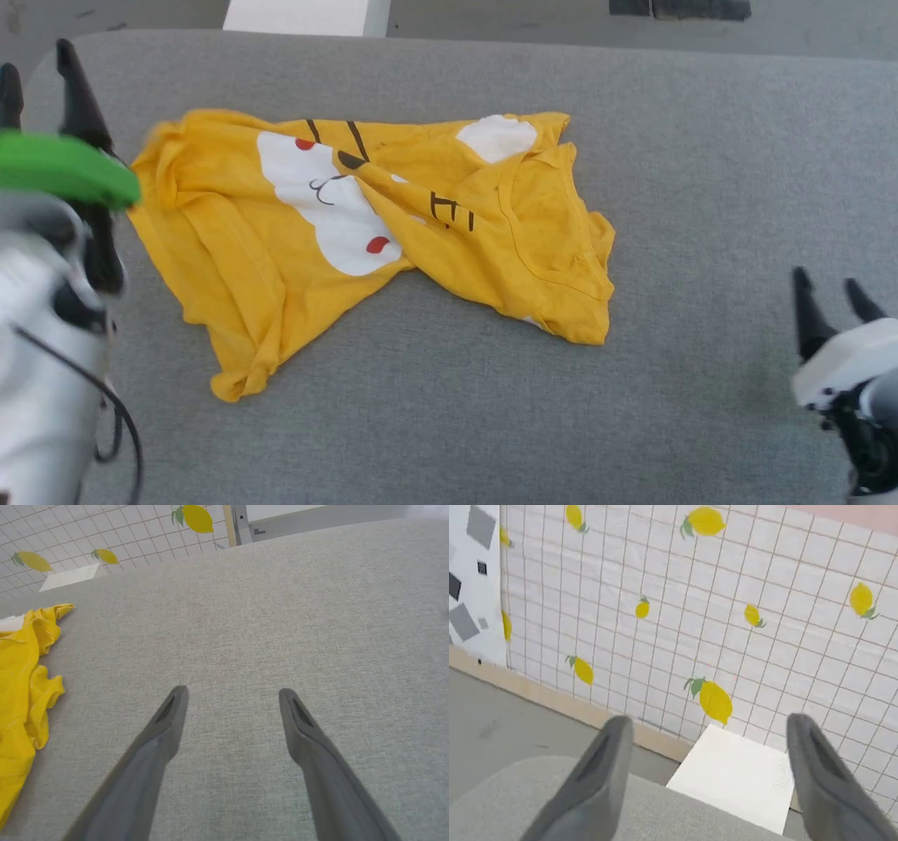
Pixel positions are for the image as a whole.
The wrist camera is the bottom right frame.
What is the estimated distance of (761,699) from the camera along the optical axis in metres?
0.825

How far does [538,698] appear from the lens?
1.061 metres

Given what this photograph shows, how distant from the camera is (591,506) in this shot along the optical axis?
2.676 ft

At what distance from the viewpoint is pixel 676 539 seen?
774mm

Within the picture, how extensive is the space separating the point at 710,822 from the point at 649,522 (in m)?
0.602

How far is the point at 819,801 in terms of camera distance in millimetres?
79

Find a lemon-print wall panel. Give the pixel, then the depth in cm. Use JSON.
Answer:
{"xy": [825, 641], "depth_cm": 73.3}

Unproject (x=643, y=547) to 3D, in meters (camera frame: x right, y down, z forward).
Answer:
(-0.059, -0.248, 0.806)

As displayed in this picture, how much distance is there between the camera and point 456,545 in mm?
972

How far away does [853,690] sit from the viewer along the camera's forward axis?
2.445ft

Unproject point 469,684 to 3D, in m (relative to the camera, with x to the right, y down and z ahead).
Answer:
(-0.556, 0.030, 1.114)

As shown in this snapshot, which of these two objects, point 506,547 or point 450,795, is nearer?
point 450,795

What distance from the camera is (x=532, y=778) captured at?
0.402 meters

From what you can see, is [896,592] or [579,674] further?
[579,674]

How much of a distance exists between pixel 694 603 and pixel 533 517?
1.279 feet

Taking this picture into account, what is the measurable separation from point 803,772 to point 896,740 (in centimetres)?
77.6

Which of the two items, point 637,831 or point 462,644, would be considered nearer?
point 637,831

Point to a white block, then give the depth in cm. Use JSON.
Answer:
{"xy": [736, 775], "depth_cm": 75.8}

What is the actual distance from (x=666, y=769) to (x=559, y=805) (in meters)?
0.885
